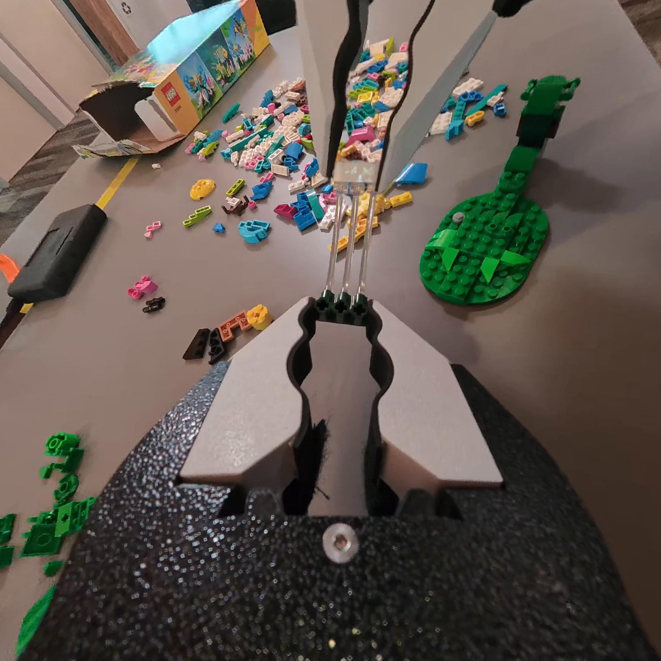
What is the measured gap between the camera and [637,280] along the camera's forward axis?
157 millimetres

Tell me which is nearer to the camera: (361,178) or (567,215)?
(361,178)

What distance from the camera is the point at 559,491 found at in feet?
0.196

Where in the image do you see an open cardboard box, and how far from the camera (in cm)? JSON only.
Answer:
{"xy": [196, 74], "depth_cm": 43.1}

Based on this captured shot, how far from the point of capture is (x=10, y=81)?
10.038 ft

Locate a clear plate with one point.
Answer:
[355,175]

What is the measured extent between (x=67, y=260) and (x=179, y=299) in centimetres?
17.5

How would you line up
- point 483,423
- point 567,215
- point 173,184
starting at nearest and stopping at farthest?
point 483,423 → point 567,215 → point 173,184

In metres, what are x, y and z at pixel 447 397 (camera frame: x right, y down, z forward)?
(0.032, 0.018, 0.081)

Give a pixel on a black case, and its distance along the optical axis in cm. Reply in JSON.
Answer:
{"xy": [55, 257], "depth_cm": 33.0}

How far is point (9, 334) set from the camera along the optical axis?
0.325 metres

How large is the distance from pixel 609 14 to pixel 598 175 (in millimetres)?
223

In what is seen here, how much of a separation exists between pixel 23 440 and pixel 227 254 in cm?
21.6

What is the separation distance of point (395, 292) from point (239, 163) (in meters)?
0.265

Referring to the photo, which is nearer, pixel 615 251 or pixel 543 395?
pixel 543 395

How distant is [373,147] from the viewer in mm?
284

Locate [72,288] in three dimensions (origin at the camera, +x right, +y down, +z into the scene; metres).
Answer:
(-0.275, -0.045, 0.332)

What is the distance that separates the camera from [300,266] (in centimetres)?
24.2

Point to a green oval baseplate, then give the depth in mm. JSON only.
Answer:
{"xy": [484, 253], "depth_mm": 182}

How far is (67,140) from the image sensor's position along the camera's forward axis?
10.276 feet

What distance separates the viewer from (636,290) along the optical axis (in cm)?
15.5
